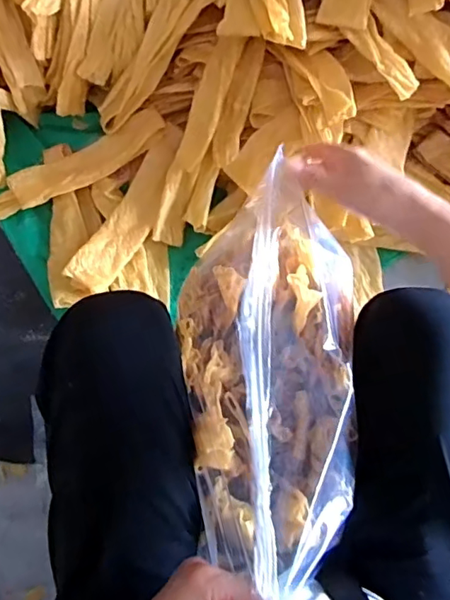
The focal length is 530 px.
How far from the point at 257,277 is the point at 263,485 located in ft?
0.577

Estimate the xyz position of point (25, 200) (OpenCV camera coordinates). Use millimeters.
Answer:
(-335, -167, 894)

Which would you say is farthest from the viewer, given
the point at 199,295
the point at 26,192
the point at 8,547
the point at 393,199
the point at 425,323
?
the point at 26,192

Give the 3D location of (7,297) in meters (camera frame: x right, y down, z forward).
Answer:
(-0.366, -0.004, 0.897)

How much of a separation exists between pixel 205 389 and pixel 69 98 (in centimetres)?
64.9

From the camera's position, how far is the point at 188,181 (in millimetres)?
886

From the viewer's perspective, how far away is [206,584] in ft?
1.135

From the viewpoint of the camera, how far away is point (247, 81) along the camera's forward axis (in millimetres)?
835

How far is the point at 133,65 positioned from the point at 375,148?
43.1 centimetres

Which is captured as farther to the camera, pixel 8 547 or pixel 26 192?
pixel 26 192

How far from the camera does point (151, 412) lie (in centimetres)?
44.8

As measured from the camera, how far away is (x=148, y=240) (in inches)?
35.70

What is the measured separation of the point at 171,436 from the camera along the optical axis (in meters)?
0.448

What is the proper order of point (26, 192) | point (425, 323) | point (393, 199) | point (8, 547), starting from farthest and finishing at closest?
1. point (26, 192)
2. point (8, 547)
3. point (425, 323)
4. point (393, 199)

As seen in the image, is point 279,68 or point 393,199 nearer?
point 393,199

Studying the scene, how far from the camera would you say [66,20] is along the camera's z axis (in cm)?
83.4

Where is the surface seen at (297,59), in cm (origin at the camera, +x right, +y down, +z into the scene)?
(10.9, -36.2, 79.4)

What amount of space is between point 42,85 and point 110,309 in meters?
0.627

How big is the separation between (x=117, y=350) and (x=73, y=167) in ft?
1.841

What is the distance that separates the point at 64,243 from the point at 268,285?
52.1cm

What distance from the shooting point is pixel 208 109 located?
0.851 m

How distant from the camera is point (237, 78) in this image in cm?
83.5

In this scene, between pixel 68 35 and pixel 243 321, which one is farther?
pixel 68 35
